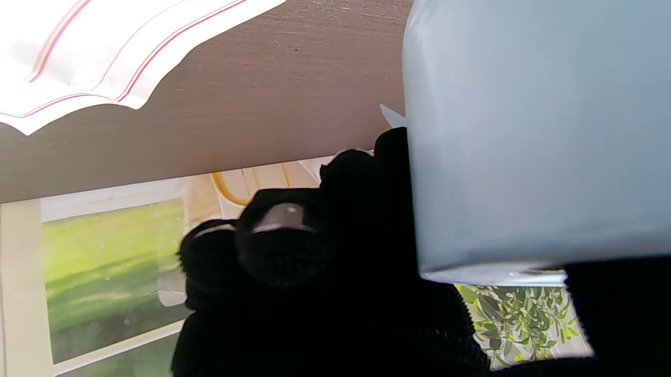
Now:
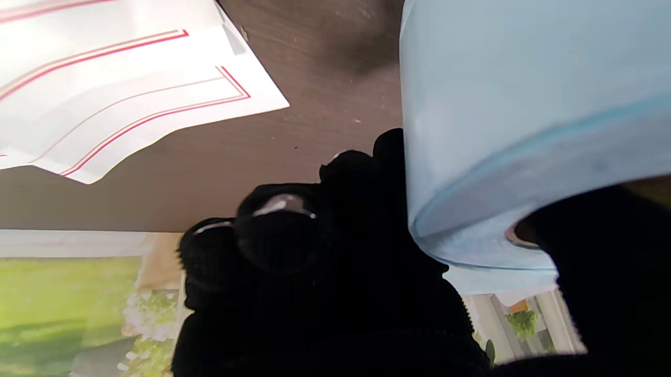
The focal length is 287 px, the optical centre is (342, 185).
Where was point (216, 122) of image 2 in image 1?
[226, 32]
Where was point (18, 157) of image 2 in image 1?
[85, 85]
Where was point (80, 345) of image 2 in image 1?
[158, 271]
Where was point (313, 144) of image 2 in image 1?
[310, 43]
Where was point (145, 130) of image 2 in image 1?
[171, 50]
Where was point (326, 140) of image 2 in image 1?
[321, 35]
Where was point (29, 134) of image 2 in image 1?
[89, 63]
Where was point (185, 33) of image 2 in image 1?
out of view
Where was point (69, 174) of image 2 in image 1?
[122, 100]
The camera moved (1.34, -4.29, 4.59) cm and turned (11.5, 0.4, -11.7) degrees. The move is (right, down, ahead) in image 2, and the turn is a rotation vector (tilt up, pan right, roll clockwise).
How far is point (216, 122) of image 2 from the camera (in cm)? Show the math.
Match in image 1: (226, 32)
Lens distortion: small
Without the rotation = (226, 32) rotated by (-11.5, -0.4, 11.7) degrees = (259, 81)
Disparity in x = 259 - 216 = 43 px
Pixels from centre = 259 - 342 = -83 px
Depth = (focal length * move right - pixels from centre * move ahead) / disparity = (287 * 1.34 - (-83) * 4.59) / 43 = (384.58 - (-380.97)) / 43 = 765.55 / 43 = 17.8 cm
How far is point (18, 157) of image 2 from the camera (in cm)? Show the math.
Match in image 1: (85, 85)
Lens distortion: too large to triangulate
Depth by eye ~ 13.8 cm
